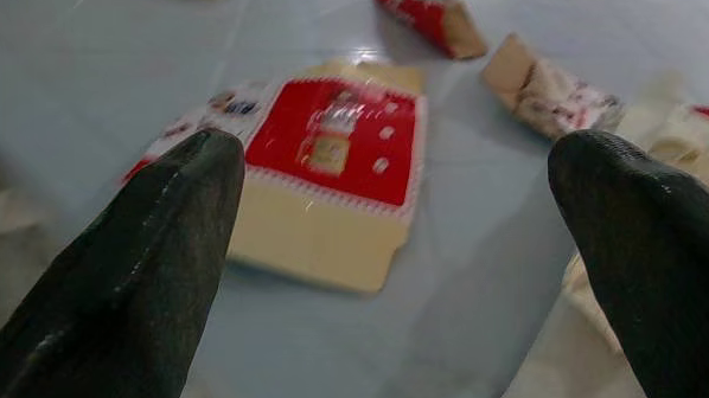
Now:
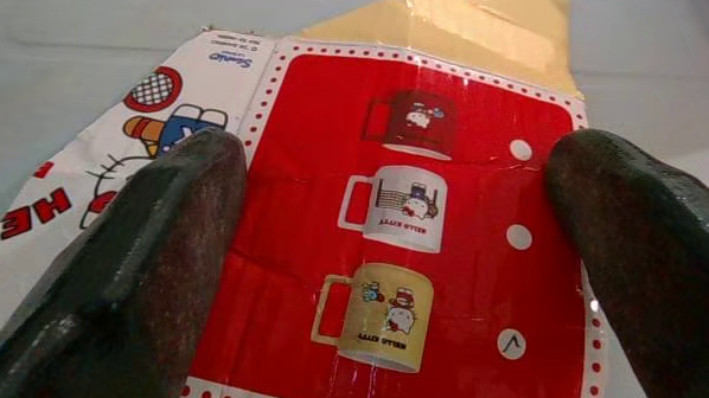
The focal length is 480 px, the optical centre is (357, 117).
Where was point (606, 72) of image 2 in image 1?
[329, 47]
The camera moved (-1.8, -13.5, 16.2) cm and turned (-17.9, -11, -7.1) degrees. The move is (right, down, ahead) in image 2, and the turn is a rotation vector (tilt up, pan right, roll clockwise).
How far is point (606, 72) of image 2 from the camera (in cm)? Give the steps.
In image 1: (329, 47)
Lens distortion: small
Corrected for the turn = (329, 47) rotated by (17.9, 11, 7.1) degrees = (444, -118)
Disparity in y = -118 - 72 = -190 px
Pixels from centre = -118 - 117 = -235 px
Depth = (focal length * move down - pixels from centre * move ahead) / disparity = (480 * (-13.5) - (-235) * 16.2) / (-190) = (-6480 - (-3807)) / (-190) = -2673 / (-190) = 14.1 cm
